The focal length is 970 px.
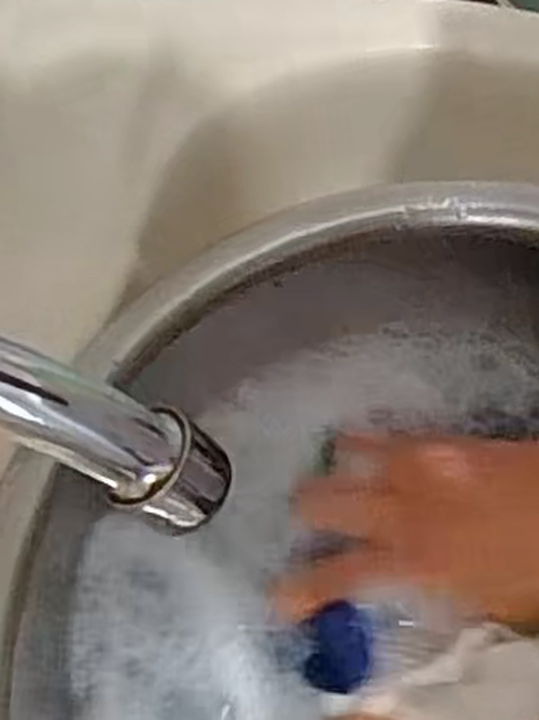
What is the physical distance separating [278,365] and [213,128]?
0.125m

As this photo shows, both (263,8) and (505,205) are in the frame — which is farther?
(263,8)

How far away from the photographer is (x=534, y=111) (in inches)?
19.70

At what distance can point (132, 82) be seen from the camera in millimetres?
480

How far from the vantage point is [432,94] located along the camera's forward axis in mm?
495

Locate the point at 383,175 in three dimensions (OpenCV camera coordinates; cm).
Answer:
(6.1, -9.8, 51.1)

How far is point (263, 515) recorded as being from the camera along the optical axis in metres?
0.435

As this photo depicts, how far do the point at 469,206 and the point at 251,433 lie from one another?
144mm

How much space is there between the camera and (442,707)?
14.82 inches

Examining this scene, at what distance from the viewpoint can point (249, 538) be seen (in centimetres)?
43.0

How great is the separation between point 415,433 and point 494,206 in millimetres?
110

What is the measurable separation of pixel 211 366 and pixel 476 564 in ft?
0.508

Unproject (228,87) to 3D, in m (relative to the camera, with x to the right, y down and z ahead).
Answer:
(-0.021, -0.139, 0.483)

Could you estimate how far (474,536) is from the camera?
0.401 metres

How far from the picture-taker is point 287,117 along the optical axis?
0.488 metres

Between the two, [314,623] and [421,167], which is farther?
[421,167]

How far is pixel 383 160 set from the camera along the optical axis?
507 mm

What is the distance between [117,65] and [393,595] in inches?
11.23

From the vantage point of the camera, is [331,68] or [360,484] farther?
[331,68]

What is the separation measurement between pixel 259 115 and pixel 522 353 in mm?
177

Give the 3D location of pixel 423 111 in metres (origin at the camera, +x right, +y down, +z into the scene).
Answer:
(0.080, -0.129, 0.499)
